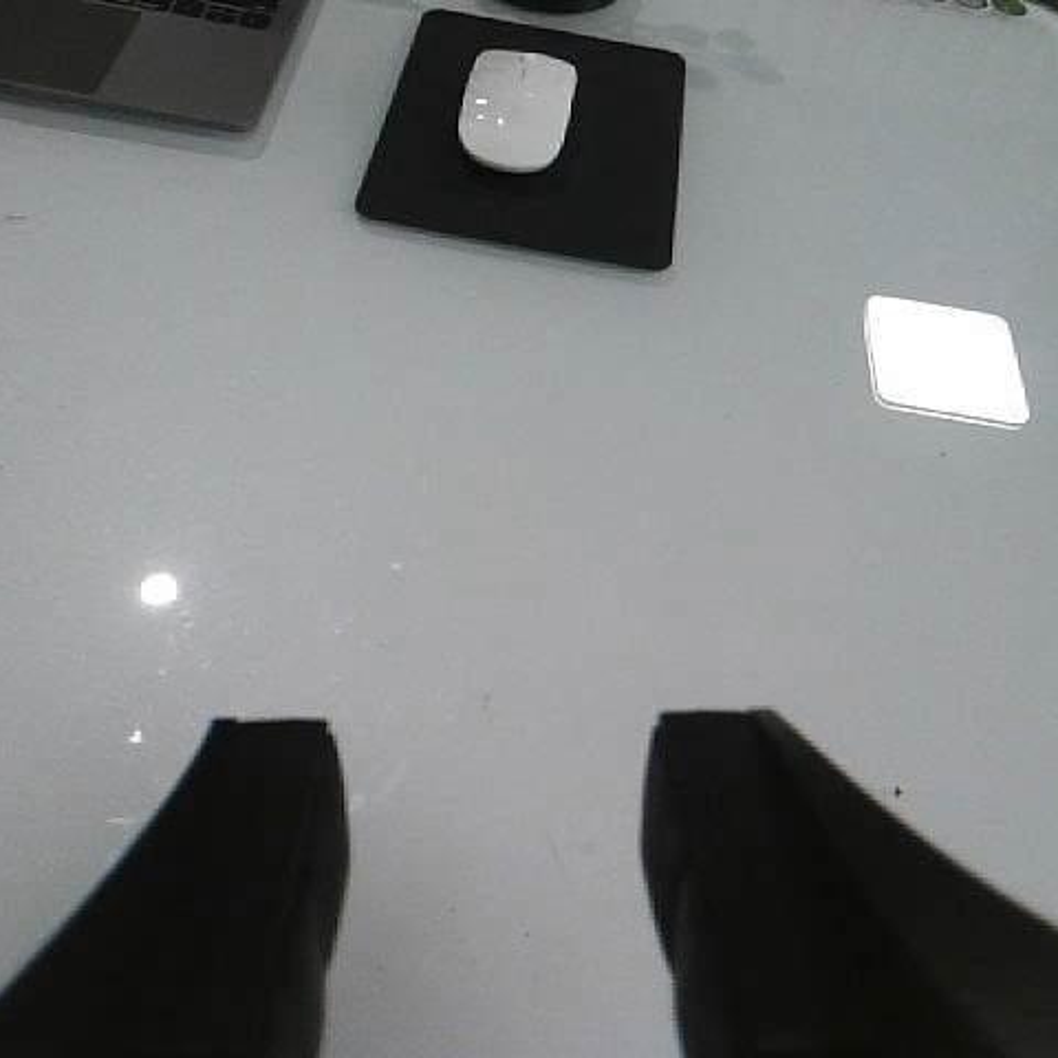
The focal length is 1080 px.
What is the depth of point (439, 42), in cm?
65.1
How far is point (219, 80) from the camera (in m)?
0.593
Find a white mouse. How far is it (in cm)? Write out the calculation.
Location: (516, 100)
Edges: (463, 99), (568, 122)
Size in the image = √((568 - 463)² + (122 - 99)²) = 107 px
Real size ≈ 5.8 cm
Depth = focal length × real size / size in the image = 1080 × 5.8 / 107 = 58.5 cm
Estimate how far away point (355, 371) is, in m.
0.487
